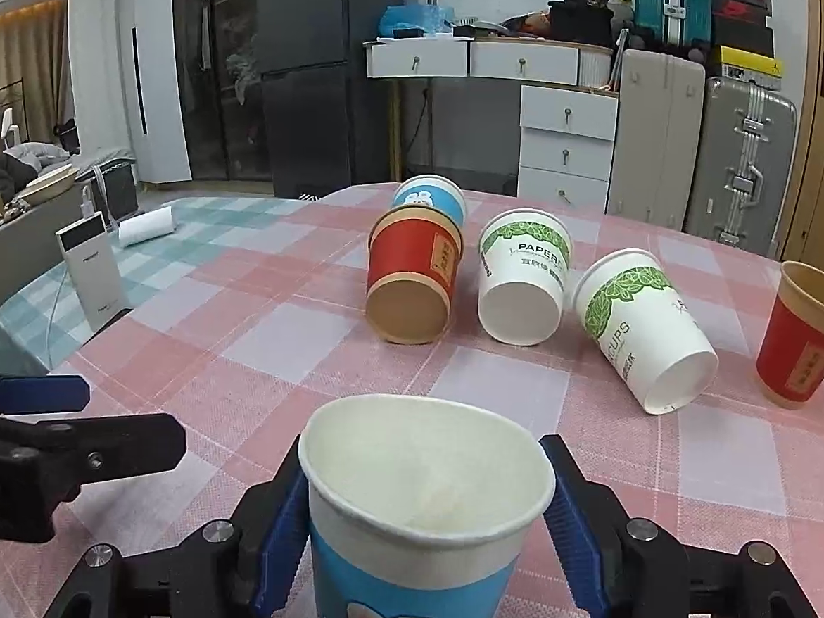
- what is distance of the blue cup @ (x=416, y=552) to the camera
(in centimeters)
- About 7.6 centimeters from the camera.
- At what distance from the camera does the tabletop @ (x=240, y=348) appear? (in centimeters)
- Depth: 29.3 centimeters.
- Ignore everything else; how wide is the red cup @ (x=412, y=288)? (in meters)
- Just about 0.058 meters.
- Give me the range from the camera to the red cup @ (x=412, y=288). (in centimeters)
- 26.3 centimeters or so.
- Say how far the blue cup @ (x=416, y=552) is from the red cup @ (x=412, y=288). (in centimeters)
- roughly 20.1 centimeters
